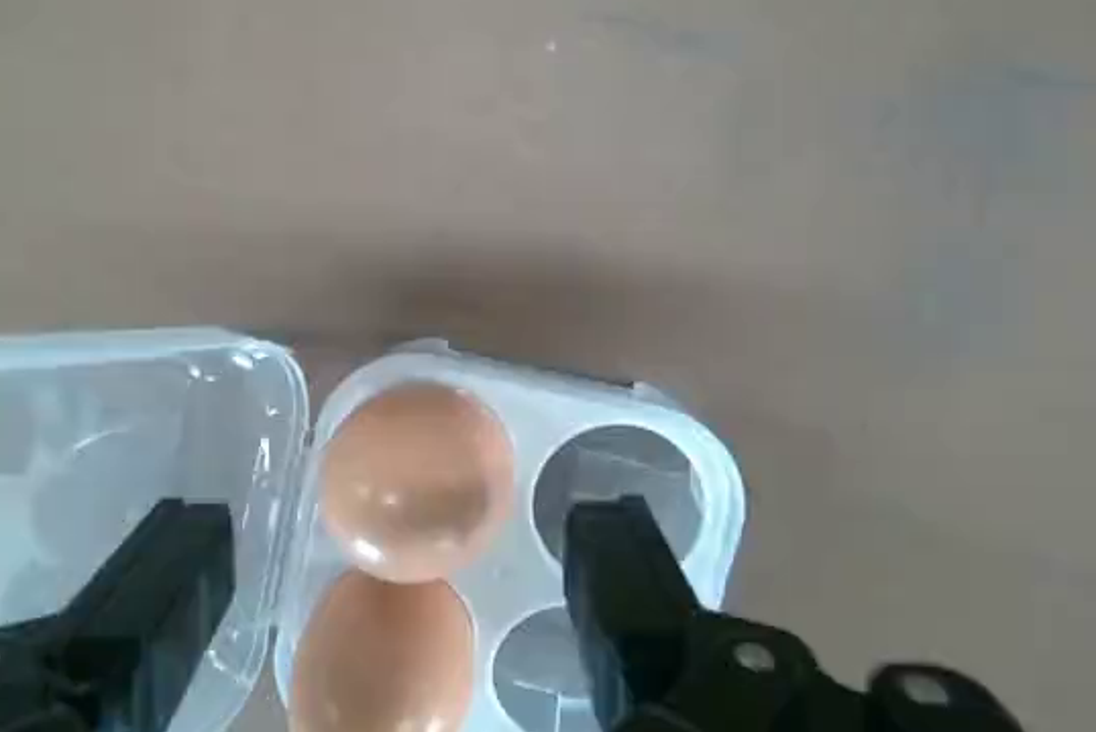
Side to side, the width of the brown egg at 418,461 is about 4 centimeters.
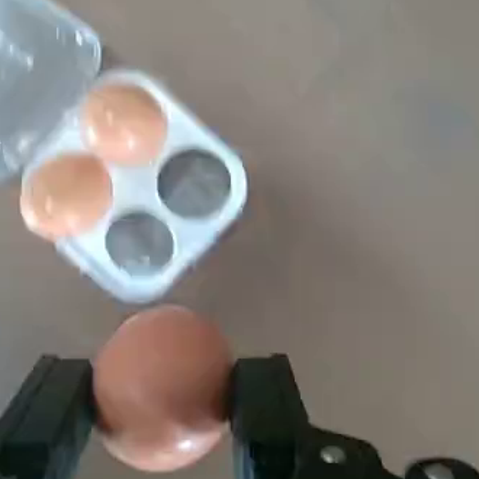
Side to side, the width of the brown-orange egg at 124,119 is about 4 centimeters.
